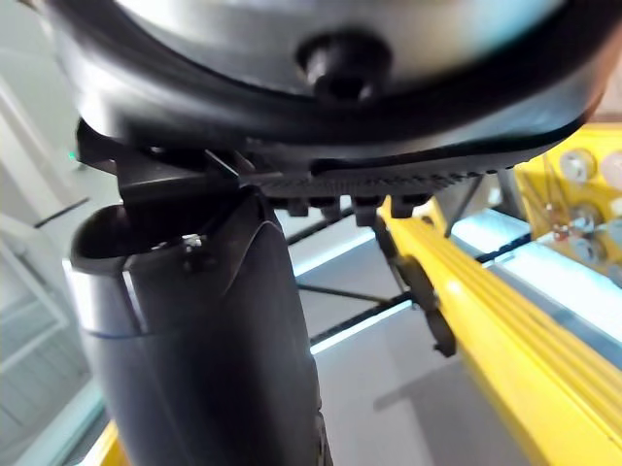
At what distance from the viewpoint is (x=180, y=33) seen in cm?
4.4

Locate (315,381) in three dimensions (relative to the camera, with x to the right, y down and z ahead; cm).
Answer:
(0.0, 4.8, 9.8)

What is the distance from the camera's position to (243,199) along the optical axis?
0.069 meters

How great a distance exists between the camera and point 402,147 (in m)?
0.057

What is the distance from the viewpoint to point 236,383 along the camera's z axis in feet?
0.206

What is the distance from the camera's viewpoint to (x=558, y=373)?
23.7 cm

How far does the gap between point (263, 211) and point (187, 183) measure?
0.065 ft

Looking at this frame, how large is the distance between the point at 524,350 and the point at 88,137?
33.8cm

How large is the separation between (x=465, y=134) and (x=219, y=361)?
6.7 centimetres

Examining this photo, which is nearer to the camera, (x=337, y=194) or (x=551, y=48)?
(x=551, y=48)

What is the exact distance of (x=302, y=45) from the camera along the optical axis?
0.045 metres

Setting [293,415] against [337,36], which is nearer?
[337,36]

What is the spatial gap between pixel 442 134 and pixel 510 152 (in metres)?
0.020

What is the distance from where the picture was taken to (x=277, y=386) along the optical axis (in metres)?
0.072

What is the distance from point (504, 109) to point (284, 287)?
0.207 feet

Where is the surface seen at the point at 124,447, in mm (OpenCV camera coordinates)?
(-46, 51, 70)

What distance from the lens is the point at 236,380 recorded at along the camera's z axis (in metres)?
0.063

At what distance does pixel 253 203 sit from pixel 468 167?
52mm

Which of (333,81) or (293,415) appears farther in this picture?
(293,415)

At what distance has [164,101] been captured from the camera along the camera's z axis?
50 millimetres

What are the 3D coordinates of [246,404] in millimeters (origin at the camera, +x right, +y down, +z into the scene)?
(-16, 37, 65)
